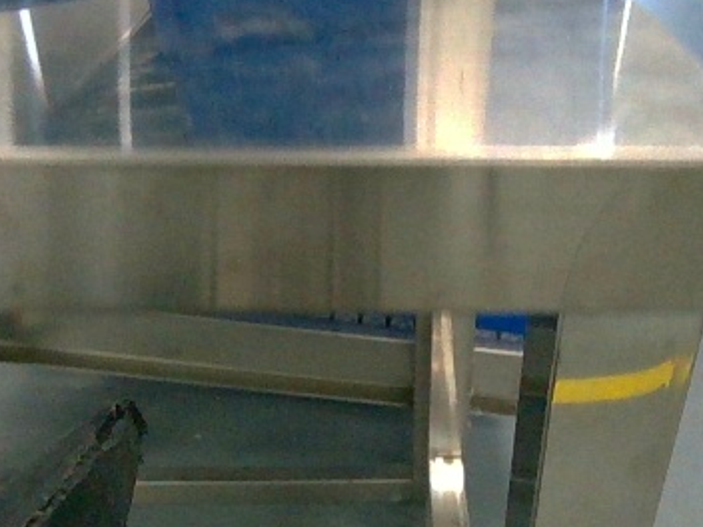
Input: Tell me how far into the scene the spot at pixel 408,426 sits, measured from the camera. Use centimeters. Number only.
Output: 124.1
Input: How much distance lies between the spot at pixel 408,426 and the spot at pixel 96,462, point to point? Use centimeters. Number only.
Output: 117.8
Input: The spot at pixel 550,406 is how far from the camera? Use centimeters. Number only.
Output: 21.1
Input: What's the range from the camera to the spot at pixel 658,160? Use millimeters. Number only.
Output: 169
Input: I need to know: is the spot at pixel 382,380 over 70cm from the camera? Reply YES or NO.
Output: YES
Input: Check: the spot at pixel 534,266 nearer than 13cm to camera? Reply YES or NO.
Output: NO
